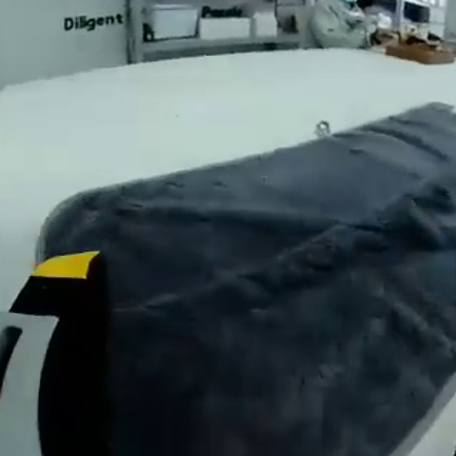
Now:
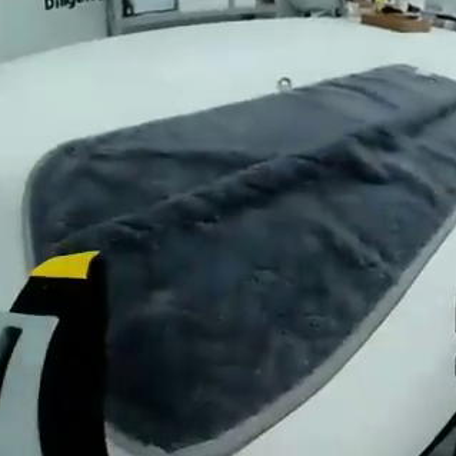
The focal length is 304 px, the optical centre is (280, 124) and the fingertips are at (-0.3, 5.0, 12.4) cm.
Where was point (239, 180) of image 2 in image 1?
[296, 258]
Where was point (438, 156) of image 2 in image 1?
out of view
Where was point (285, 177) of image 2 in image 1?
[345, 252]
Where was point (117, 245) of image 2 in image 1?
[155, 330]
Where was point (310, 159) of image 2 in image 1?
[371, 228]
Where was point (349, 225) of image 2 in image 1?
[412, 300]
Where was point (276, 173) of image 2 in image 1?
[336, 248]
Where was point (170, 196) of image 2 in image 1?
[215, 274]
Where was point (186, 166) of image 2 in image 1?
[229, 233]
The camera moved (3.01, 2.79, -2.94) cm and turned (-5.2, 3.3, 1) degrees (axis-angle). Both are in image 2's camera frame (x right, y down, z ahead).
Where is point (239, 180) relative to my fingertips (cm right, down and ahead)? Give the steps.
Same point in image 1: (296, 258)
Lens distortion: too large to triangulate
Estimated depth ~ 23.2 cm
Right of the camera = (x - centre x) * depth / focal length = (239 - 280) * 23.2 / 304 = -3.1 cm
Down from the camera = (y - centre y) * depth / focal length = (180 - 124) * 23.2 / 304 = 4.3 cm
Offset = (right, down, depth) - fingertips = (-3.1, 4.3, 23.2) - (-0.3, 5.0, 12.4) = (-2.8, -0.7, 10.8) cm
Between the fingers? no
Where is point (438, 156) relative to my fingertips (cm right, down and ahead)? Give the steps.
Same point in image 1: out of view, so can't triangulate
Estimated depth ~ 29.0 cm
Right of the camera ~ 16.7 cm
Down from the camera ~ 3.4 cm
Offset = (right, down, depth) - fingertips = (16.7, 3.4, 29.0) - (-0.3, 5.0, 12.4) = (17.0, -1.6, 16.6) cm
Between the fingers? no
